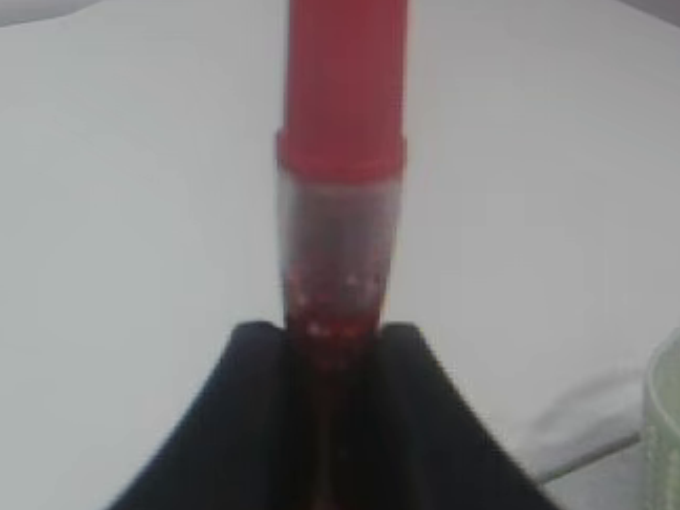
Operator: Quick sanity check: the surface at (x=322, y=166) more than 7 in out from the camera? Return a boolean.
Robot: false
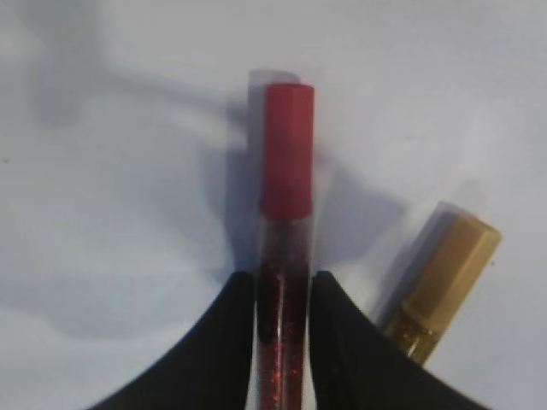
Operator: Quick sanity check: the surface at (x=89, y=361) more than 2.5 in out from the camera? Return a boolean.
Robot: true
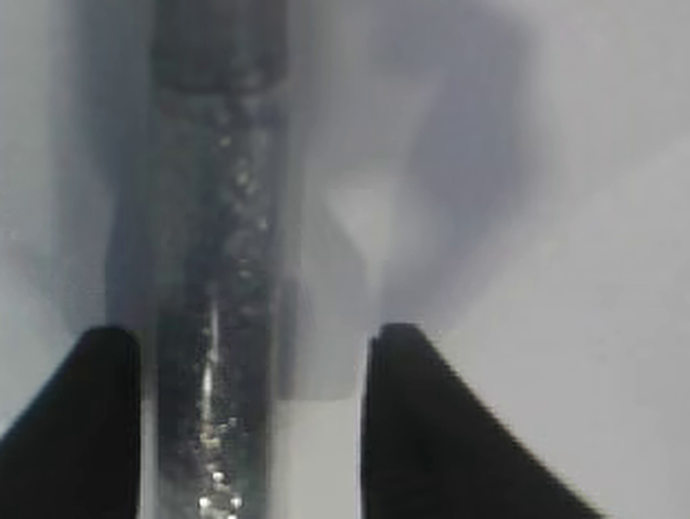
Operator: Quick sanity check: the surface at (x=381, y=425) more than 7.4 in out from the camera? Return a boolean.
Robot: false
